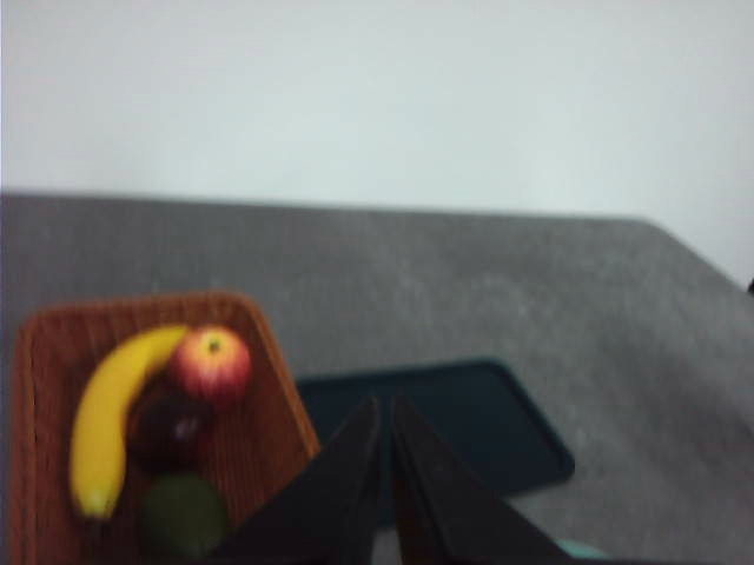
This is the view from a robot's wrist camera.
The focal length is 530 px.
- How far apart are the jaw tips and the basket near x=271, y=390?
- ~0.35 m.
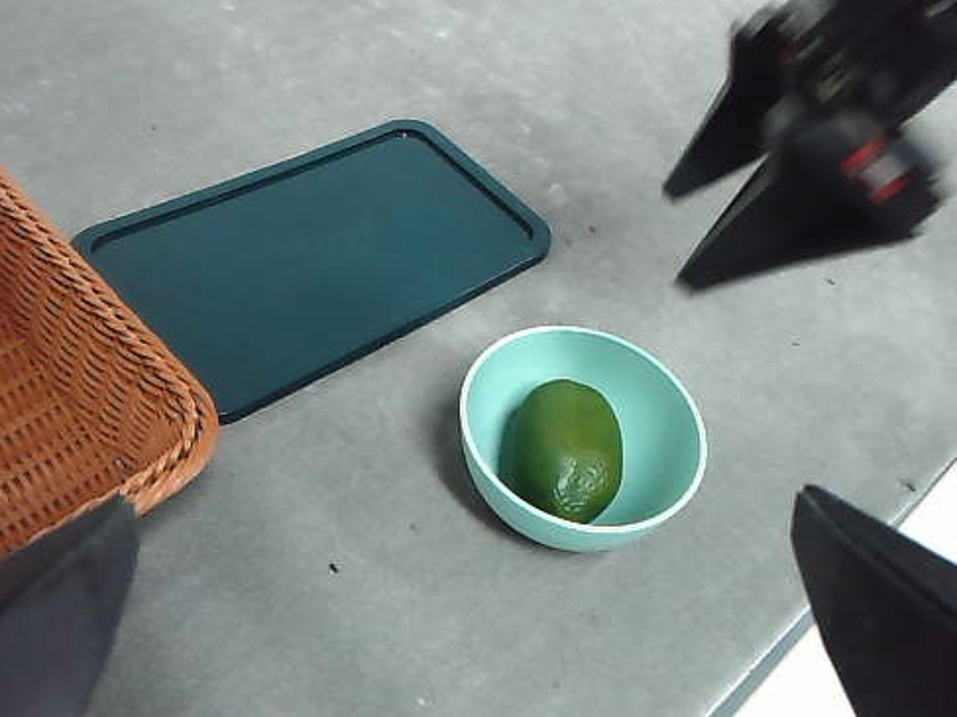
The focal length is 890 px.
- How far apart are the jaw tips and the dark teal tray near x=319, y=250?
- ~0.44 m.
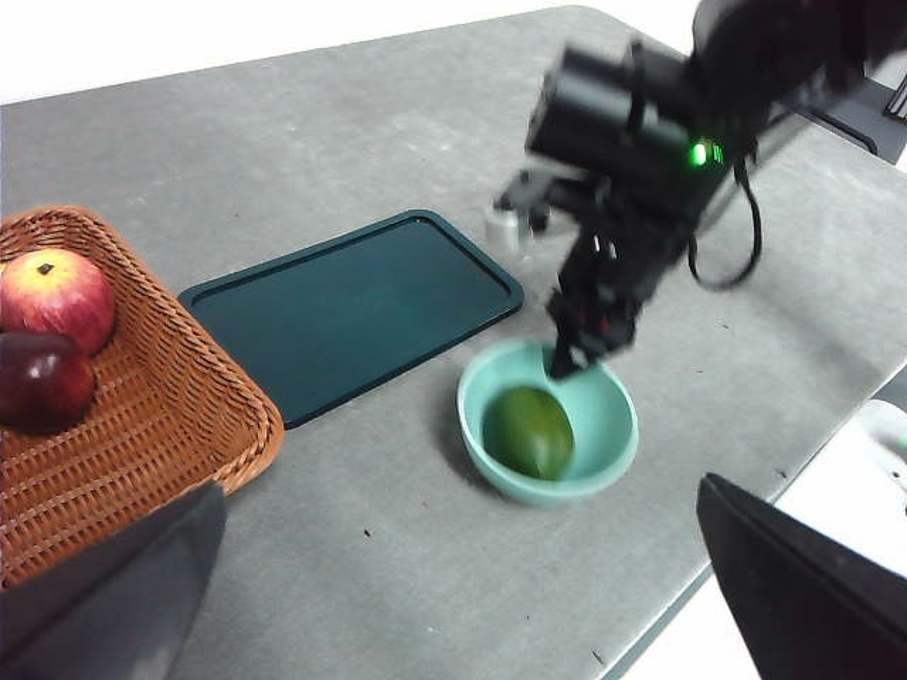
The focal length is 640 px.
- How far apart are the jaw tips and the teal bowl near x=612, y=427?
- ~0.34 m.
